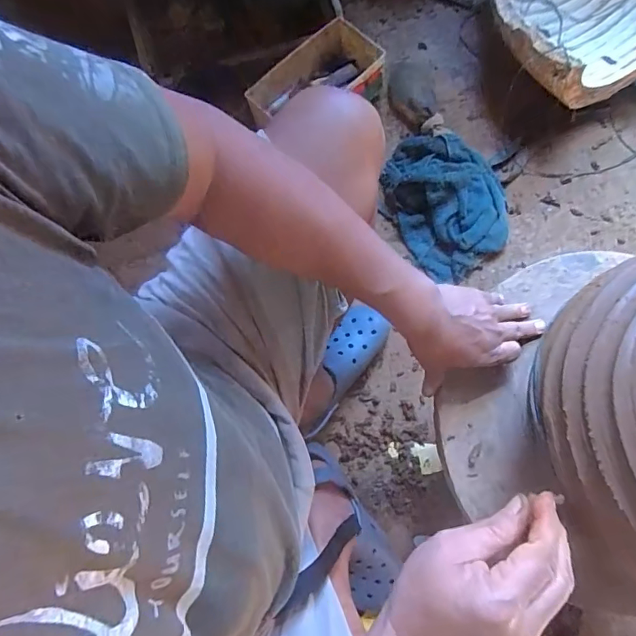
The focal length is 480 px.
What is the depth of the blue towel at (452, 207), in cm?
84.0
